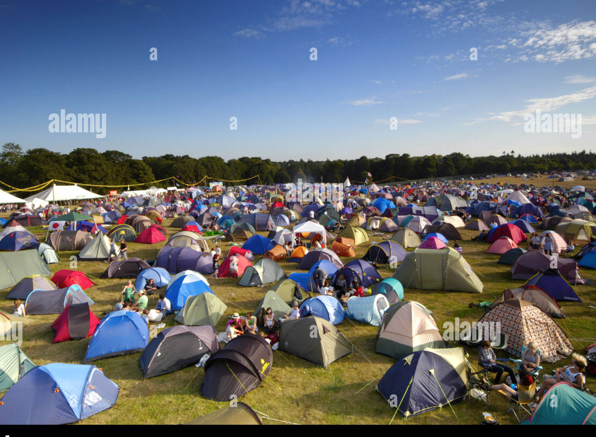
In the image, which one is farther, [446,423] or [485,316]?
[485,316]

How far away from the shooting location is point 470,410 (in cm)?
636

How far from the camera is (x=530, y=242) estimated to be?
1729cm

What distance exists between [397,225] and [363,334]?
54.7ft

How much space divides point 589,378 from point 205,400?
8335 millimetres

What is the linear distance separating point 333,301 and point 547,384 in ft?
18.3

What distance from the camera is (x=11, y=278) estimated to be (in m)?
14.3

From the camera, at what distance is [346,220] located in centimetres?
2834

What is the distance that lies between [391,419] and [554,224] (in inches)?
840

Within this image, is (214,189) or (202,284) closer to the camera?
(202,284)

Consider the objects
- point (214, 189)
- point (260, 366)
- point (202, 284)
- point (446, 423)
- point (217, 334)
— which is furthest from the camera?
point (214, 189)

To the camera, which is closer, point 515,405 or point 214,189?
point 515,405

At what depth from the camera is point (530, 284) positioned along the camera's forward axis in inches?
455

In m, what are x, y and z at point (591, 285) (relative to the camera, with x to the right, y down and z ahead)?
(11.40, 2.59, 12.48)

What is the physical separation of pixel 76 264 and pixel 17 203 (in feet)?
103

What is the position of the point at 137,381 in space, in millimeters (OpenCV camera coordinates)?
(-3576, 3657, 7749)

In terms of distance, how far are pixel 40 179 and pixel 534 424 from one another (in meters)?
70.6

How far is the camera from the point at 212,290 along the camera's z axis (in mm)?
13365

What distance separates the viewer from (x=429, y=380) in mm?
6397

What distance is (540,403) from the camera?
5.37 metres

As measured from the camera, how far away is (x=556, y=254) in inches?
603

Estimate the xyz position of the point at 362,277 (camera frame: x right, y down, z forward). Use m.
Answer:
(2.44, 2.24, 12.61)

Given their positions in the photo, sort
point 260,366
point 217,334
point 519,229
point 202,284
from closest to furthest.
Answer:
point 260,366 < point 217,334 < point 202,284 < point 519,229
